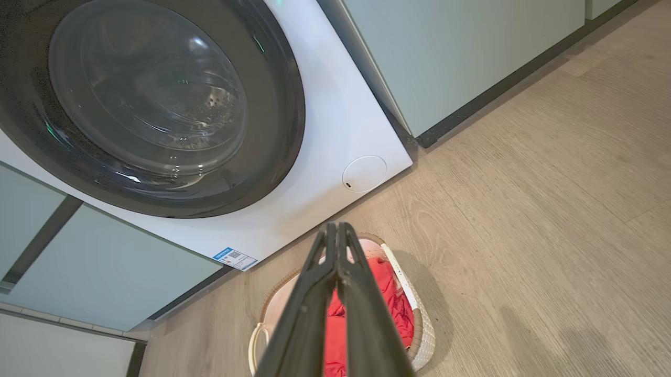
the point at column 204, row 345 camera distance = 77.9cm
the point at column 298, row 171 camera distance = 58.7cm
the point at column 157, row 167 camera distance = 52.8cm
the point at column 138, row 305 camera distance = 83.4cm
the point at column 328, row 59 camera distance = 45.2cm
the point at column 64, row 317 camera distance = 79.8cm
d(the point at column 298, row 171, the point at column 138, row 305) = 74.7cm
